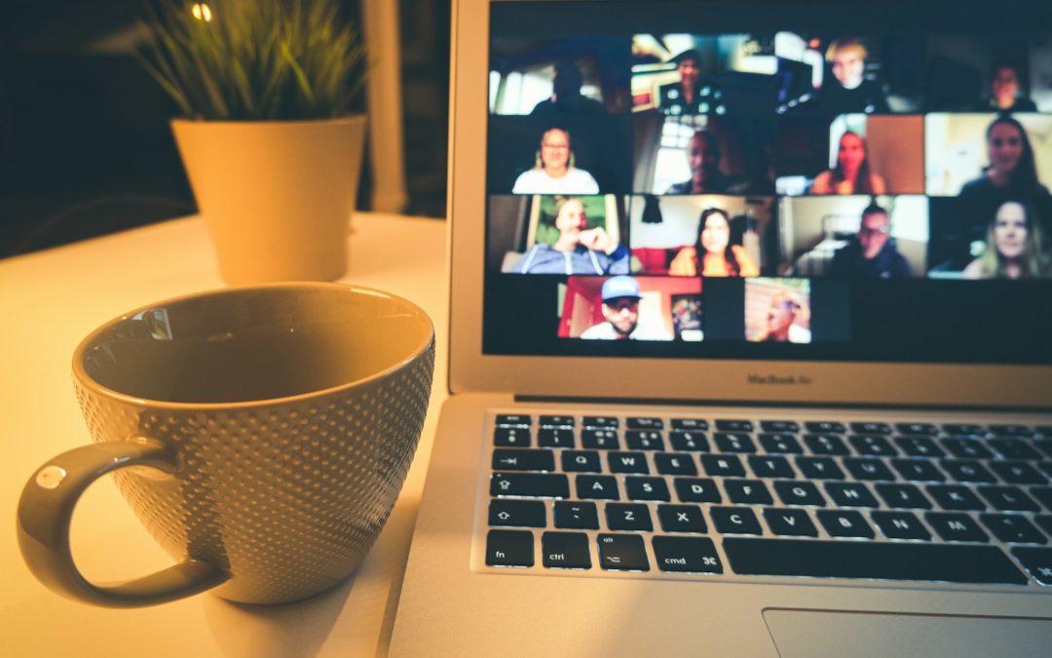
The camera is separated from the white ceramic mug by 209 millimeters.
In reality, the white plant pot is 103 millimeters wide.
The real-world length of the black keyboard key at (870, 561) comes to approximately 93 millimeters.
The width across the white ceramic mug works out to 124 millimeters.
